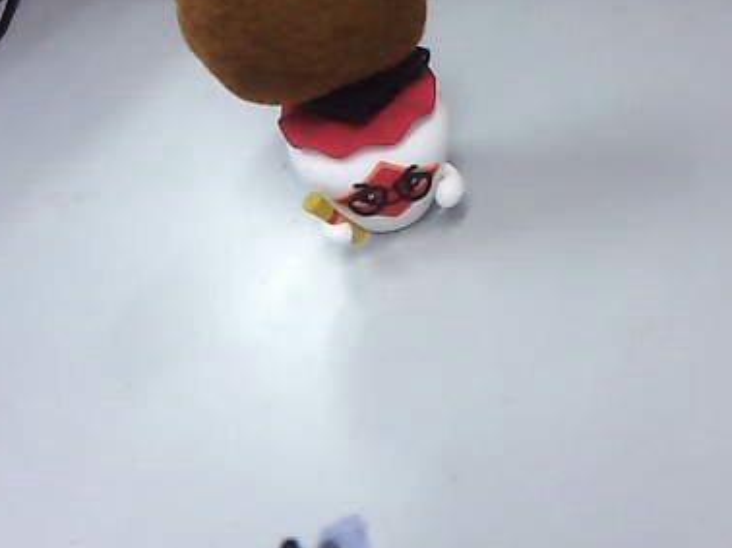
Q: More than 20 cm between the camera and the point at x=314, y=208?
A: Yes.
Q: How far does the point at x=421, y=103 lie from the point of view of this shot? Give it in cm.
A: 26.4 cm.
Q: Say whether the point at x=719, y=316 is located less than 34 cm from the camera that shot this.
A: Yes.
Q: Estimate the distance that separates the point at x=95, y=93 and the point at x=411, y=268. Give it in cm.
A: 20.7 cm.
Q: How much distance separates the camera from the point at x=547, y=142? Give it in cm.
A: 30.9 cm.
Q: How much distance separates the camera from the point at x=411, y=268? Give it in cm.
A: 28.3 cm.
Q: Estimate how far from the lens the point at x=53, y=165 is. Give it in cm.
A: 37.6 cm.
